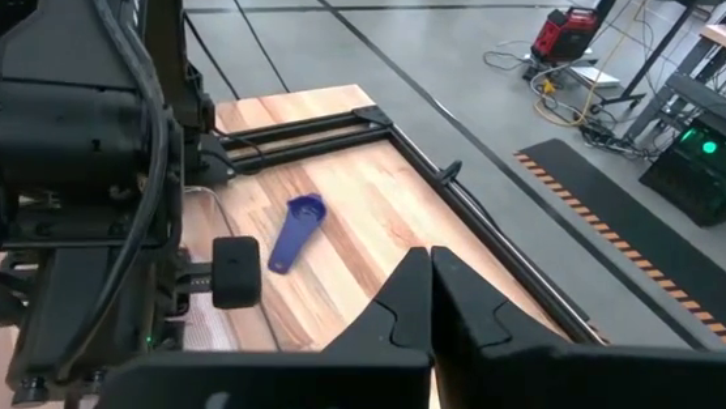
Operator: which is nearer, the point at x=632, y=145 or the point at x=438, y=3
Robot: the point at x=632, y=145
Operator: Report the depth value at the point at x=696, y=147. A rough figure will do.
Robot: about 2.3 m
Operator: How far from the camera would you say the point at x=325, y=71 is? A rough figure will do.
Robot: about 2.7 m
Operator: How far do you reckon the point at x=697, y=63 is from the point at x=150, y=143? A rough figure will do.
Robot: about 3.2 m
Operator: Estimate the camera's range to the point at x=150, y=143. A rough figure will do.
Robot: about 0.2 m
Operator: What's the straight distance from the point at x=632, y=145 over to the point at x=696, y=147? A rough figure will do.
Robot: about 0.5 m
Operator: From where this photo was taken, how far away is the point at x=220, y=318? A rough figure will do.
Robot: about 0.5 m
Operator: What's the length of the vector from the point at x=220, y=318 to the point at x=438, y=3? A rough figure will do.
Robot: about 4.2 m
